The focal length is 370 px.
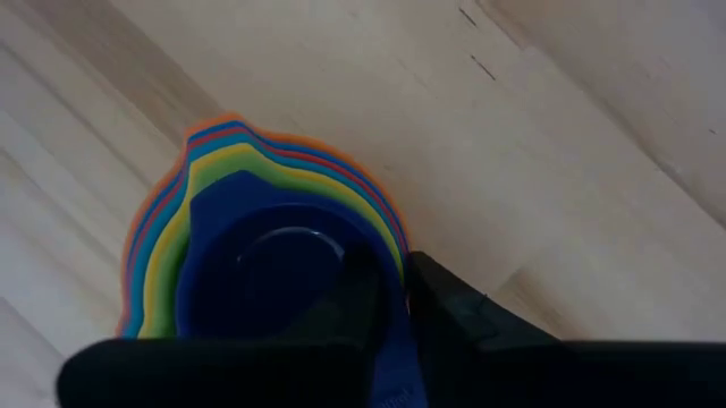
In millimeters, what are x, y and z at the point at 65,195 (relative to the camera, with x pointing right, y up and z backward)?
(-138, 5, -167)

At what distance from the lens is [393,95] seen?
6.01 inches

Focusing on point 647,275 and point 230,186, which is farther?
point 647,275

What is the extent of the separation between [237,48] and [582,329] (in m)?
0.189

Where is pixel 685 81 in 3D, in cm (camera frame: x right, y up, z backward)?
(12.7, 5.0, -14.4)

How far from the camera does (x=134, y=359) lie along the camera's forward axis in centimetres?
3.4

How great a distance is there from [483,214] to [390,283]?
8.0cm

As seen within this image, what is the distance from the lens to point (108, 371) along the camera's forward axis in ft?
0.113

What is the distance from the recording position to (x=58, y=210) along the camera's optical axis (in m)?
0.168

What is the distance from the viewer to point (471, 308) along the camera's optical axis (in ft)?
0.229

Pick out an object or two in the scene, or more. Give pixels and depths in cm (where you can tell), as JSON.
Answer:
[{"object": "navy cup", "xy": [393, 339]}, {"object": "measuring cups", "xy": [267, 255], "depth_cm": 9.3}]

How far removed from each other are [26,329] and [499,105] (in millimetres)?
240

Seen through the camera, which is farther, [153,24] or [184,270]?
[153,24]

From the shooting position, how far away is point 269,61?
6.11 inches

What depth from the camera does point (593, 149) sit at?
148 mm

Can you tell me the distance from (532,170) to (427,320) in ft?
0.319

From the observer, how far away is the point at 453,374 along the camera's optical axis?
0.067 metres

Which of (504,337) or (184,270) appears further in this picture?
(184,270)
